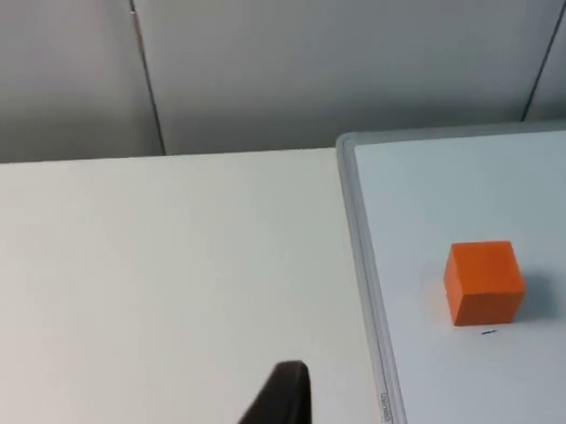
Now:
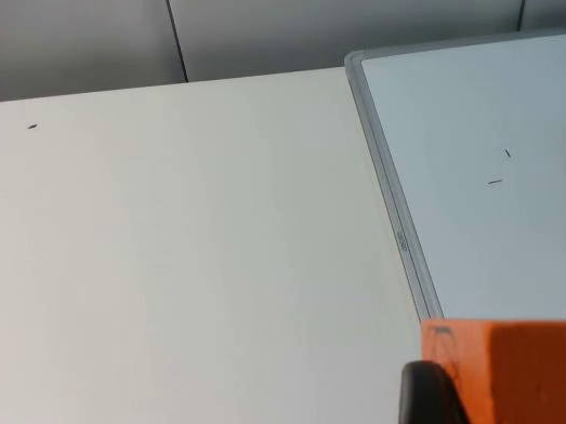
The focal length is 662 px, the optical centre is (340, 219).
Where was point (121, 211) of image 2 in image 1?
[77, 332]
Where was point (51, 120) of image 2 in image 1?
[5, 195]
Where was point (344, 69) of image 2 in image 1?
[335, 153]
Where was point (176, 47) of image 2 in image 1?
[153, 110]
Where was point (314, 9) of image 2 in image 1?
[308, 82]
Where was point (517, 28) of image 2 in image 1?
[522, 118]
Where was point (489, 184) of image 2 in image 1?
[483, 335]
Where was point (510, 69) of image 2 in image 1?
[514, 175]
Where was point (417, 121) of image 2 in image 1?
[410, 237]
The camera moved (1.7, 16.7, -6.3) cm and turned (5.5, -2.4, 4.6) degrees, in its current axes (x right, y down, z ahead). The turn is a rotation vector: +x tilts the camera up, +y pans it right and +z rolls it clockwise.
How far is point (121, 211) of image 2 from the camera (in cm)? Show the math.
Same point in image 1: (77, 332)
Lens distortion: small
Corrected for the turn = (77, 332) rotated by (-5.5, 2.4, -4.6) degrees = (116, 416)
Shift in y = 416 - 211 = 205 px
Pixels from centre = 416 - 219 = 197 px
Depth = (focal length · move down - pixels from centre · move ahead) / shift = (662 · 16.7 - 197 · (-6.3)) / 205 = (11055.4 - (-1241.1)) / 205 = 12296.5 / 205 = 60.0 cm
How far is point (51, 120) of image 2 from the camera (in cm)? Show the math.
Same point in image 1: (5, 195)
Lens distortion: small
Corrected for the turn = (5, 195) rotated by (-5.5, 2.4, -4.6) degrees = (40, 284)
Shift in y = 284 - 120 = 164 px
Pixels from centre = 284 - 219 = 65 px
Depth = (focal length · move down - pixels from centre · move ahead) / shift = (662 · 16.7 - 65 · (-6.3)) / 164 = (11055.4 - (-409.5)) / 164 = 11464.9 / 164 = 69.9 cm
